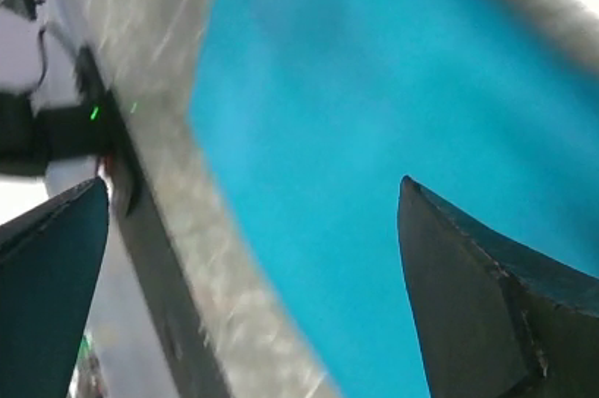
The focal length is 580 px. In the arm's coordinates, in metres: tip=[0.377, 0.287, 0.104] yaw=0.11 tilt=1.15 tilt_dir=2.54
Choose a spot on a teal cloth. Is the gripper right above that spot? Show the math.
Teal cloth: pixel (362, 66)
Where the gripper would land: (473, 146)
Offset right in the image ≈ -0.058 m
Offset up in the image ≈ 0.019 m
Image right, in the arm's axes = (cos(yaw), sin(yaw)) = (cos(0.11), sin(0.11)) = (0.994, 0.110)
Image up, in the arm's axes = (-sin(yaw), cos(yaw)) = (-0.110, 0.994)
Move = offset right × image right + offset up × image up = -0.058 × (0.994, 0.110) + 0.019 × (-0.110, 0.994) = (-0.060, 0.013) m
Target = tip + move = (0.377, 0.287) + (-0.060, 0.013) = (0.317, 0.300) m
Distance to move = √((-0.060)² + 0.013²) = 0.061 m
Lined up (within 0.02 m)? 0.061 ≥ 0.02, so no
